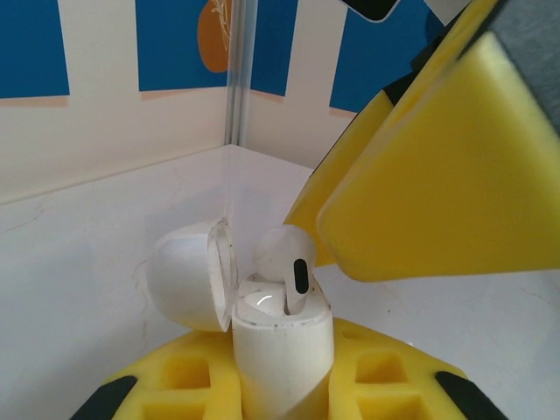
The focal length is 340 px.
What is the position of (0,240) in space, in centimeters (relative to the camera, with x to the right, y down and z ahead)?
(-31.3, 3.6, 38.0)

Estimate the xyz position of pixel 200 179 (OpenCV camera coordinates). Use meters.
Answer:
(-0.142, -0.050, 0.608)

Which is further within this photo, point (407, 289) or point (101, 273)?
point (407, 289)

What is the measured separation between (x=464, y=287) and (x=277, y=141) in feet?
1.779

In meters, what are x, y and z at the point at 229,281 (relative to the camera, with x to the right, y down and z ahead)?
(-0.011, 0.016, 0.077)

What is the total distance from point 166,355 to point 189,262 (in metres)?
0.021

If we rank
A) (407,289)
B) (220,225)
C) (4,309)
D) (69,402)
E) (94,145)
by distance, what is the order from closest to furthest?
(220,225)
(69,402)
(4,309)
(407,289)
(94,145)

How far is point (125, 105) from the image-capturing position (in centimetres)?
59.4

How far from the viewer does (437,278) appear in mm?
427

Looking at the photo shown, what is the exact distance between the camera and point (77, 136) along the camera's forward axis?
53.8cm

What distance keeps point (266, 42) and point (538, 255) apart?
2.692ft

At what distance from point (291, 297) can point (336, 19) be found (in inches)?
28.90

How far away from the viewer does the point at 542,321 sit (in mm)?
377

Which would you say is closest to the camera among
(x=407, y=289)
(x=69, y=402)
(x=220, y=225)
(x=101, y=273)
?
(x=220, y=225)

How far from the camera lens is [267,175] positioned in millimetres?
675

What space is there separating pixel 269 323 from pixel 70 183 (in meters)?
0.599

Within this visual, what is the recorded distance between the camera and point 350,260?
6.1 cm

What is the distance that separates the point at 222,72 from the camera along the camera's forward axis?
782 millimetres

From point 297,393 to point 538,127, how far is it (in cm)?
5.6

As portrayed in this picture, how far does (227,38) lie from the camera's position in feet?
2.489

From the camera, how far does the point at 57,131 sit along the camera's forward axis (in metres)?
0.508

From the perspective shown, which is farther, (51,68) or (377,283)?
(51,68)

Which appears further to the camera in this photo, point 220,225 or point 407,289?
point 407,289
